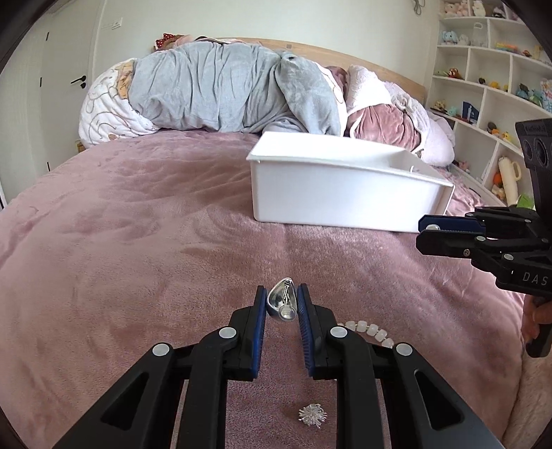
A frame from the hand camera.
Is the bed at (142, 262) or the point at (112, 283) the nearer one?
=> The point at (112, 283) is closest.
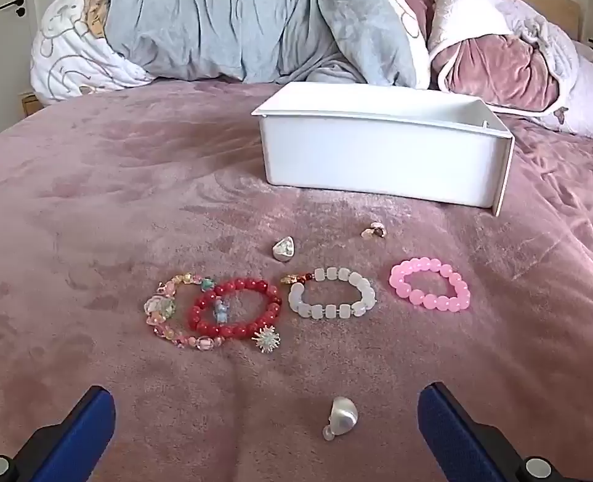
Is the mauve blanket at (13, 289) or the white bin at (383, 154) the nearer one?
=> The mauve blanket is closest.
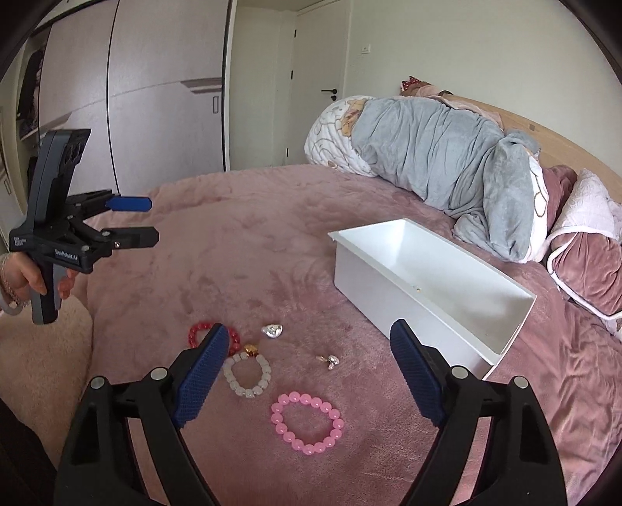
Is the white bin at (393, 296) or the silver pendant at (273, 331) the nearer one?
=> The white bin is closest.
